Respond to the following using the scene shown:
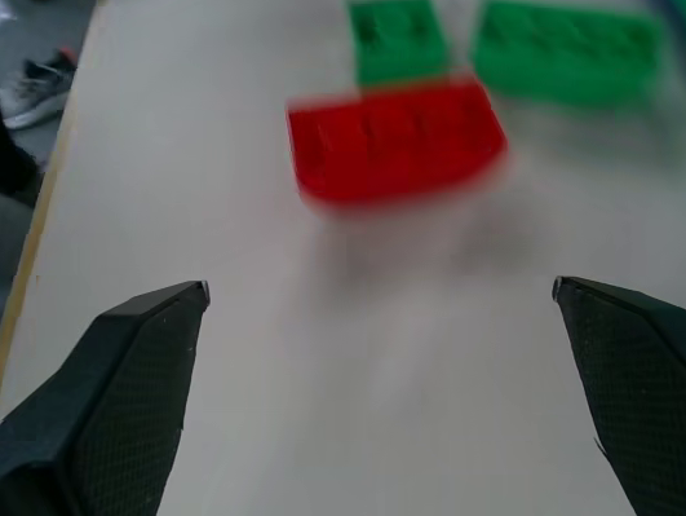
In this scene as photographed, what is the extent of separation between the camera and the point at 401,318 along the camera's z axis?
147 mm

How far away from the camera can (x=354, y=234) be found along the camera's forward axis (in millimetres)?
162

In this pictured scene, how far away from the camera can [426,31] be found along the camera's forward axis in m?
0.180

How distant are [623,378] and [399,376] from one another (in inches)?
2.70

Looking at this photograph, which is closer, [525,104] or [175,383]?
[175,383]

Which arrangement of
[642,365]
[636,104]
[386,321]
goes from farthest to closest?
1. [636,104]
2. [386,321]
3. [642,365]

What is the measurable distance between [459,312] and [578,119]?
0.087 m

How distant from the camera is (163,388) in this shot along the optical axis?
3.09 inches

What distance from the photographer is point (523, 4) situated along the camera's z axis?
0.175 meters

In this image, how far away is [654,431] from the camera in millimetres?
70

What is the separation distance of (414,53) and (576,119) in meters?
0.062

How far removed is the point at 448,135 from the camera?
15.0 centimetres

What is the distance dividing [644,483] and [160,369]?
7.3 cm

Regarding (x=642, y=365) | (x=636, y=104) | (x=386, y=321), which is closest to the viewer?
(x=642, y=365)

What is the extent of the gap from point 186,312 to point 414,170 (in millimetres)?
82

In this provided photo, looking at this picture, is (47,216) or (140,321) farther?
(47,216)

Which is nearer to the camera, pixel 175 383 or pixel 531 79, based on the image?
pixel 175 383

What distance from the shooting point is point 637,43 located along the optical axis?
16.6 cm

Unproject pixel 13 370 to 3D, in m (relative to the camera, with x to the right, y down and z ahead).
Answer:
(-0.095, 0.033, 0.150)

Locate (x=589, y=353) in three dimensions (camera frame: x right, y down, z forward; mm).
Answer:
(44, 17, 90)

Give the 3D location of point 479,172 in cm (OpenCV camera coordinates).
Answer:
(4.1, -2.6, 15.2)

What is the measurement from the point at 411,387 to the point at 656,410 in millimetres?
74

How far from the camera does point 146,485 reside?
7.3 cm
